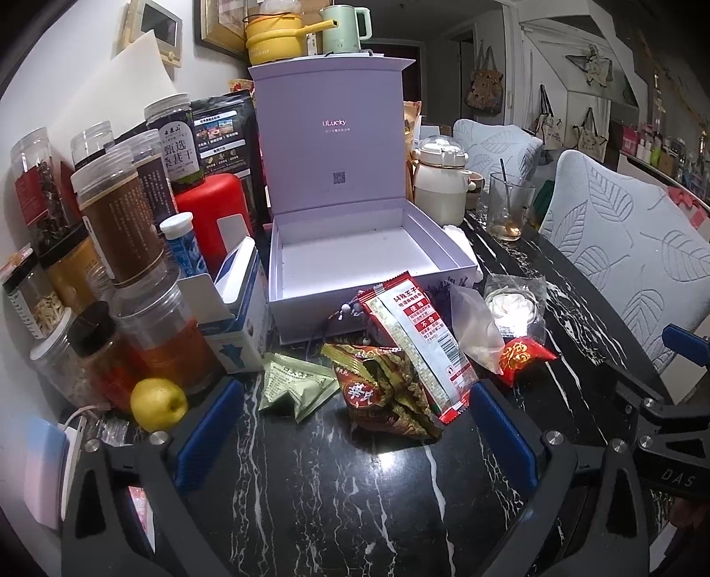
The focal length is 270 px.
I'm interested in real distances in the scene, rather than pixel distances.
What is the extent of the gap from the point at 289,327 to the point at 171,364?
12.2 cm

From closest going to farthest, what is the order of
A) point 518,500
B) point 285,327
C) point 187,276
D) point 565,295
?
point 518,500 → point 187,276 → point 285,327 → point 565,295

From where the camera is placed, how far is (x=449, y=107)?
2.55 metres

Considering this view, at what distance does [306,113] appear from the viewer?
0.32 metres

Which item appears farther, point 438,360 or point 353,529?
point 438,360

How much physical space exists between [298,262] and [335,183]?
0.14m

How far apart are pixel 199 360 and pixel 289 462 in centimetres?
12.1

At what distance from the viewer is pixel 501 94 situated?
140.5cm

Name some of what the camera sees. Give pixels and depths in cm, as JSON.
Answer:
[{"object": "snack packets", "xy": [400, 355], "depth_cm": 17.8}, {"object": "open box", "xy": [364, 249], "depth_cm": 41.0}]

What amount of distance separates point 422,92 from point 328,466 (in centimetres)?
408.5

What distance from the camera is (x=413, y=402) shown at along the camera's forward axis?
18.4 centimetres

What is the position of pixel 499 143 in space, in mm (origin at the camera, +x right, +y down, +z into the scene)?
(439, -472, 636)

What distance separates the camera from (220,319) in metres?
0.20

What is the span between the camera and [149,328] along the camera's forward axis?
17.2 centimetres

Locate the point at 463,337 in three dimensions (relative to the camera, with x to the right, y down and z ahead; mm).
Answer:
(101, 34, 235)

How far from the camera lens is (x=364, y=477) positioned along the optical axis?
17.2 centimetres

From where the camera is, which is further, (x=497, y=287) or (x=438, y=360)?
(x=497, y=287)

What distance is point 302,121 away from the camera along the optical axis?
32.9 cm
